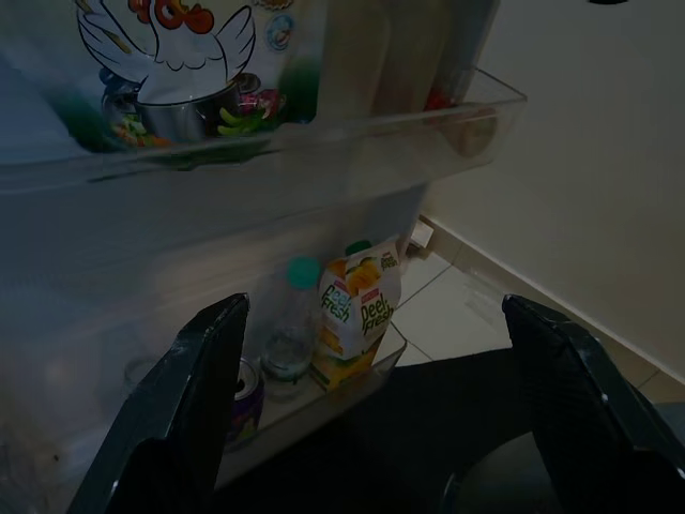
Query: Does the gap between the lens and the spot at pixel 307,302 exceed 700 millimetres? True or false?
Result: false
Query: Does the gap between the lens and the spot at pixel 571,398 exceed 40 millimetres? True or false?
Result: true
Query: Does the gap between the lens and the spot at pixel 195,427 exceed 30 millimetres? True or false?
Result: true
Query: Does the gap between the lens and the spot at pixel 514,109 exceed 260 millimetres? True or false?
Result: true
Query: Does the gap between the lens and the spot at pixel 465,42 exceed 900 millimetres? True or false?
Result: false
